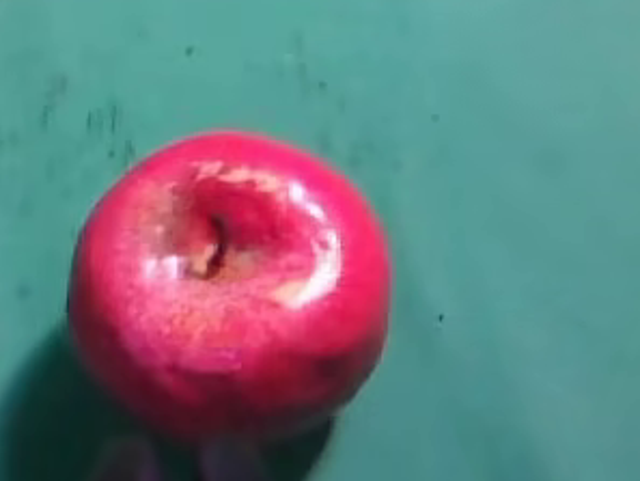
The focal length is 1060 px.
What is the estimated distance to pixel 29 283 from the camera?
30.0 cm

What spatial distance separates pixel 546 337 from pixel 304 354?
0.093 meters

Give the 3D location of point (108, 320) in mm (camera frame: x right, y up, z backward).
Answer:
(-46, -18, -231)

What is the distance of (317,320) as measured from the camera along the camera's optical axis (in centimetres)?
23.1

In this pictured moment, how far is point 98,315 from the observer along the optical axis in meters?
0.232

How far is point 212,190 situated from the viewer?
240 mm

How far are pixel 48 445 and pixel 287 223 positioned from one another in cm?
10.0

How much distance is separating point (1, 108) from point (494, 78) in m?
0.151

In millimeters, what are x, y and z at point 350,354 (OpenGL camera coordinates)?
(6, -25, -238)

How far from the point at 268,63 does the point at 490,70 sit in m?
0.066

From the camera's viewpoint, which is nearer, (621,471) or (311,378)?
(311,378)

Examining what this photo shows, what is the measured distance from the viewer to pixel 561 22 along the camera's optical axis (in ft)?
1.101

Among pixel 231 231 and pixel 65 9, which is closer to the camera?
pixel 231 231

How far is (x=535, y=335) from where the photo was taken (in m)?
0.298

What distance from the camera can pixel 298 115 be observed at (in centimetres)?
32.2

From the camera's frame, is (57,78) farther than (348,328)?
Yes

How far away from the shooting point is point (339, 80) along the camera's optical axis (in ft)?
1.072

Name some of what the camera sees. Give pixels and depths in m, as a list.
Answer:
- glossy magenta-pink apple [231, 285]: 0.233 m
